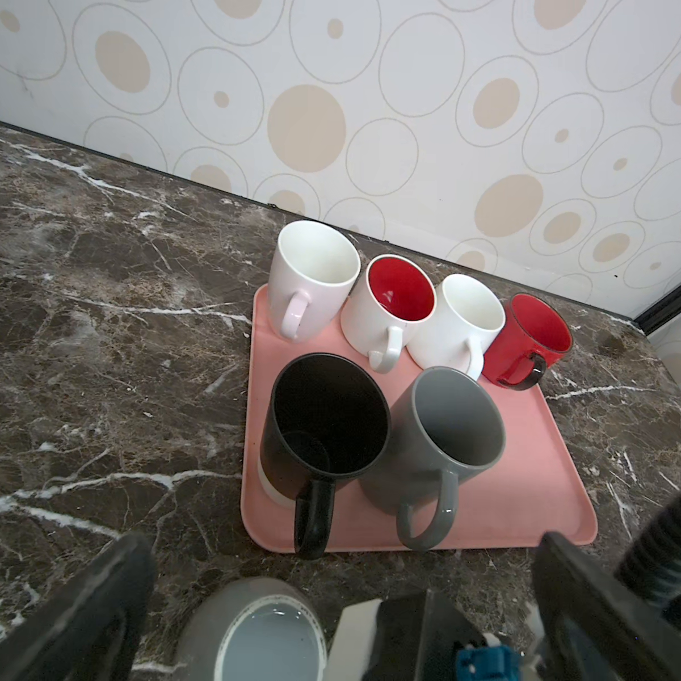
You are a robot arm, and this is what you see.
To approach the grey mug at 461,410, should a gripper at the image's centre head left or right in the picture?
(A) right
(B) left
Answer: A
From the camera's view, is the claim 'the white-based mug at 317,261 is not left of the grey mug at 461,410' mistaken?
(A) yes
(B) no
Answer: A
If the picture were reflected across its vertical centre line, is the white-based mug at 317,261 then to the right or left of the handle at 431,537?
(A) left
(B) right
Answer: B
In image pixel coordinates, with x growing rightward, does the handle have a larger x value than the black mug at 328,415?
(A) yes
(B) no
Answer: A
